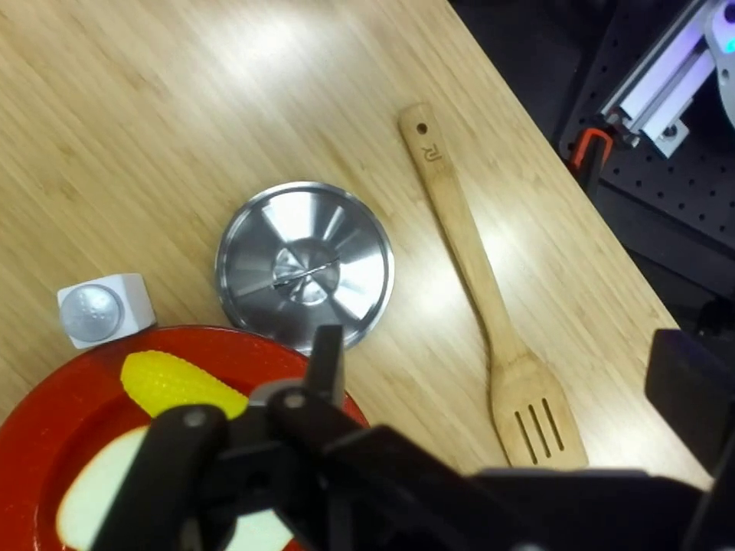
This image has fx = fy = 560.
Query: From where this photo was taken, how far away is the spot at 138,198? I need it in centimeters. Just the number.
Result: 36.7
Query: Depth of the spot at 234,295 from the viewer? I need it in centimeters. Just the number.
Result: 37.5
Query: I'd like the distance from the camera to the spot at 507,479. I need it in centimeters. Just the number.
Result: 9.5
